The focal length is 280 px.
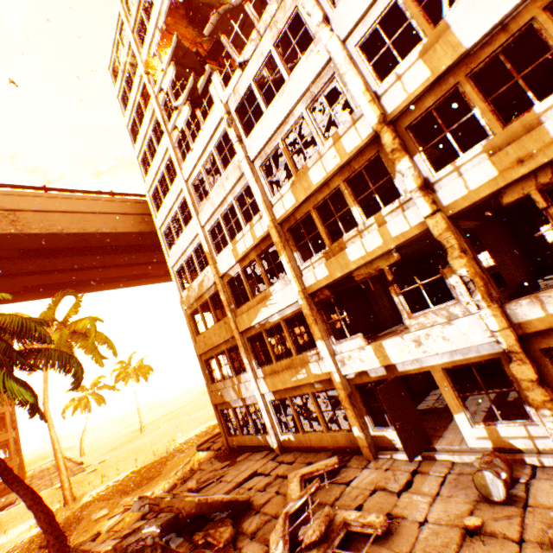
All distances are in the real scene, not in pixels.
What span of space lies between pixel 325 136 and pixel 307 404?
15.5 meters

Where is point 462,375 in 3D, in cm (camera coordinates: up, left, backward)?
(-427, -804, -1194)

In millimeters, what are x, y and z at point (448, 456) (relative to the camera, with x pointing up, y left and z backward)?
(-4734, -4507, -7266)

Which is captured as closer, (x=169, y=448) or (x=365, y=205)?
(x=365, y=205)

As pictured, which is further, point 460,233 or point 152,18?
point 152,18

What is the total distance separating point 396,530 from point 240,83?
49.5 ft

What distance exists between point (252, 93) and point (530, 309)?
12790 millimetres

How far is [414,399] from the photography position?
452 inches

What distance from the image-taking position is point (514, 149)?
5668mm

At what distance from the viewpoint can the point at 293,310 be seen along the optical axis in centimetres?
1093

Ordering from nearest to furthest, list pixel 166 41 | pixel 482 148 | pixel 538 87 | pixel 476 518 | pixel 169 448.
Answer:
1. pixel 476 518
2. pixel 482 148
3. pixel 538 87
4. pixel 166 41
5. pixel 169 448

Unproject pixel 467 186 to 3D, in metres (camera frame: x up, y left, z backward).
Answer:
(2.06, -4.35, -6.31)

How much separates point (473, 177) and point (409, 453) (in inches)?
281

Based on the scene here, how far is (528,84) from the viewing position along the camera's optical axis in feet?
28.8

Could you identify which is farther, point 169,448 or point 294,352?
point 169,448

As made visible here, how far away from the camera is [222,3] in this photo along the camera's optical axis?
62.2 ft

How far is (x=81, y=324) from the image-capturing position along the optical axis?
21.6m

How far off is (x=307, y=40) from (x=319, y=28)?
3234 millimetres

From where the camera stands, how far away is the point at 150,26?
16359 millimetres

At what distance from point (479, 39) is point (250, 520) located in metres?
13.4

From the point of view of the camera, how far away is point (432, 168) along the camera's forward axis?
6.95 m

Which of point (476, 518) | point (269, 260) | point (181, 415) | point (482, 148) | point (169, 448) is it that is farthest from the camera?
point (181, 415)

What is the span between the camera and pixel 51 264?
2117cm
